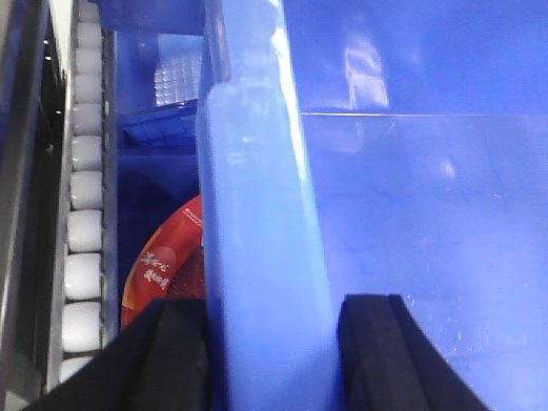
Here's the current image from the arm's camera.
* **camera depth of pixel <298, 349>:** 0.091m
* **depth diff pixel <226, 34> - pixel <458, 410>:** 0.035m
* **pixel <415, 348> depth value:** 0.087m
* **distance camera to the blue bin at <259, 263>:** 0.096m
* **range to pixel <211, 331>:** 0.095m
